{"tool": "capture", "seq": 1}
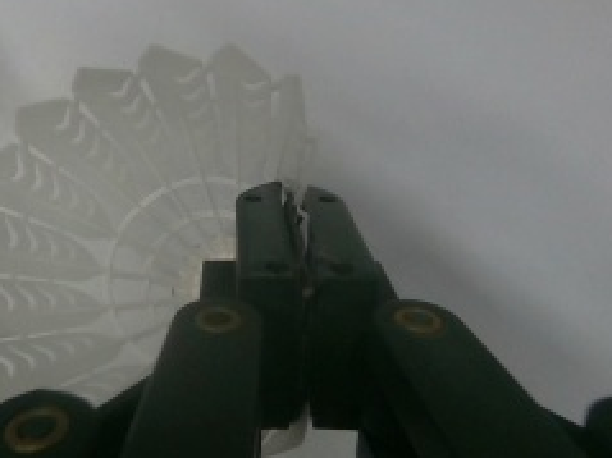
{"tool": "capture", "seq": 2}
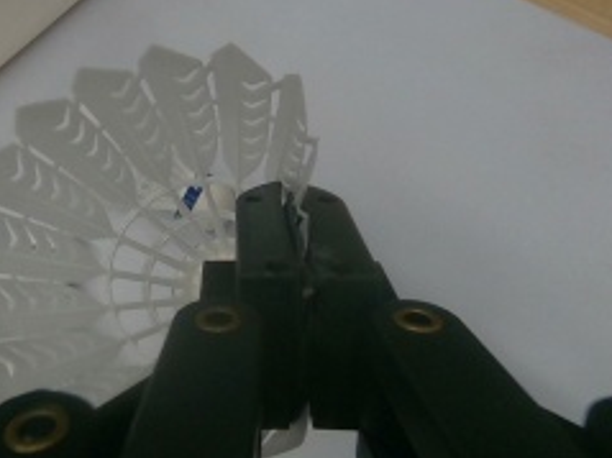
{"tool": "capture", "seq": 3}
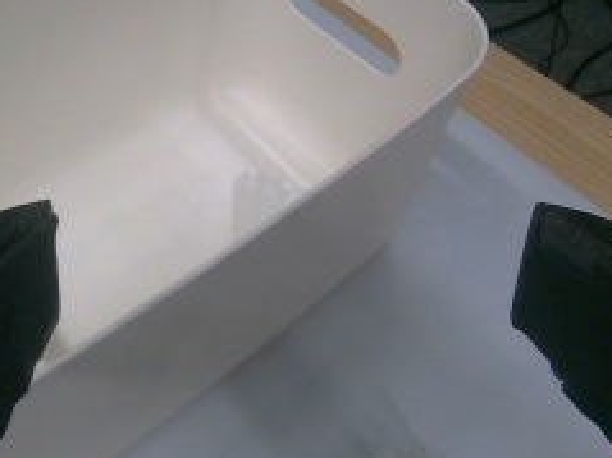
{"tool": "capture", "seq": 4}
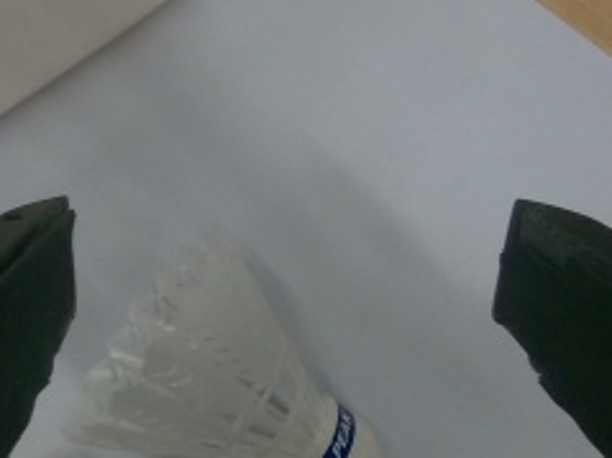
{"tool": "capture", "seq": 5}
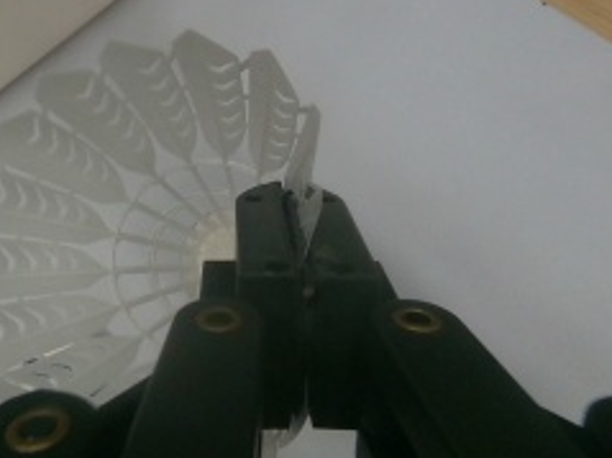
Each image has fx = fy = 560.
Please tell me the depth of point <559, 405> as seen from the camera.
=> about 22.5 cm
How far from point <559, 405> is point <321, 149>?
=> about 13.5 cm
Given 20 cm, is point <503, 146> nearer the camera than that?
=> nope
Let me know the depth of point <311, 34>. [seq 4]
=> about 22.8 cm
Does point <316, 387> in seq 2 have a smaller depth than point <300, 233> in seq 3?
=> yep
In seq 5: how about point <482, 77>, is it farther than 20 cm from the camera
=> yep
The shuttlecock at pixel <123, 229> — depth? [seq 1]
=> about 15.7 cm
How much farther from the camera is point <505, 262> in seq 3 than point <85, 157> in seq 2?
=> 18.8 cm
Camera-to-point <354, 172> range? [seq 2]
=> about 28.2 cm
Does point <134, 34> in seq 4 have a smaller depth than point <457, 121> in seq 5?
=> yep
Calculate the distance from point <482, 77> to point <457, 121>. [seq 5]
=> about 2.9 cm
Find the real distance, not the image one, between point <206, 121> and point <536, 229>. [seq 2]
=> about 17.9 cm
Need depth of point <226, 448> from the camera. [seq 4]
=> about 14.9 cm
